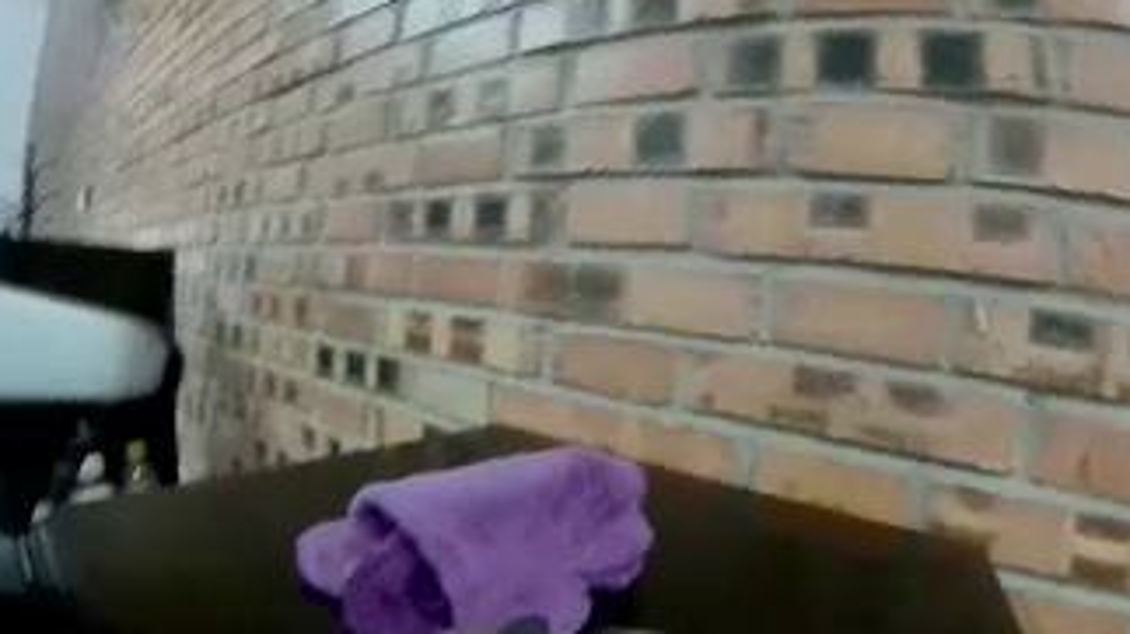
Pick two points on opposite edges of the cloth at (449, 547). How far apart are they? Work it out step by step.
Real span ≈ 14.2 cm
Edges: (295, 551), (652, 544)
Span in pixels = √((652 − 295)² + (551 − 544)²) = 357 px
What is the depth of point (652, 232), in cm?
40.4
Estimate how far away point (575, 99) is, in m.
0.432
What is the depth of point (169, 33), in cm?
105.1
